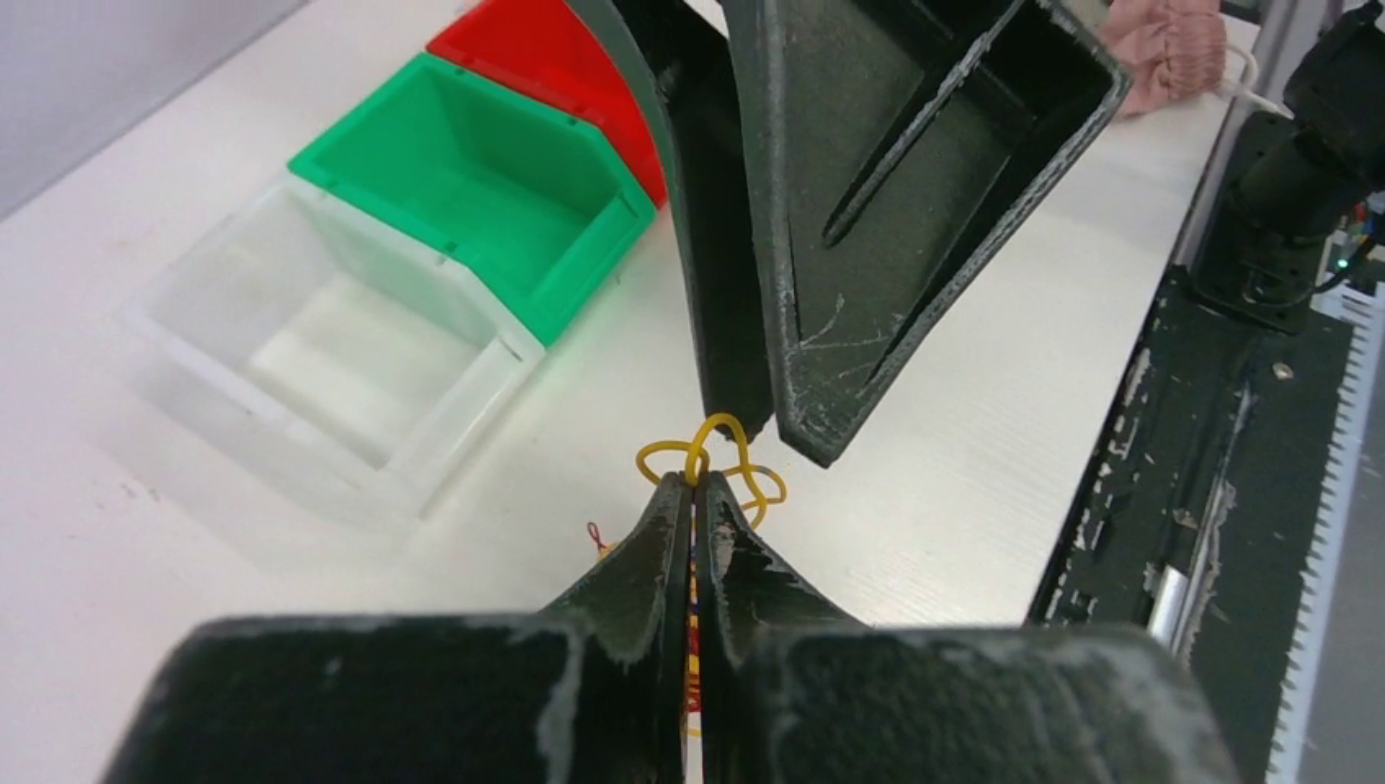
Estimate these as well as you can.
- What size is the green tray at 469,164 along its longest edge?
1) 67.5 cm
2) 18.5 cm
3) 35.3 cm
4) 9.7 cm
- 2) 18.5 cm
- I want to know how far the green tray at 469,164 is from the camera.
1) 79.7 cm
2) 50.7 cm
3) 32.2 cm
- 2) 50.7 cm
- camera to the pink cloth at 1162,33 distance pls
1) 52.7 cm
2) 24.8 cm
3) 5.5 cm
4) 11.7 cm
- 1) 52.7 cm
- Measure how far the pink cloth at 1162,33 and the green tray at 469,164 are from each other.
1) 52.6 cm
2) 224.8 cm
3) 108.8 cm
- 1) 52.6 cm
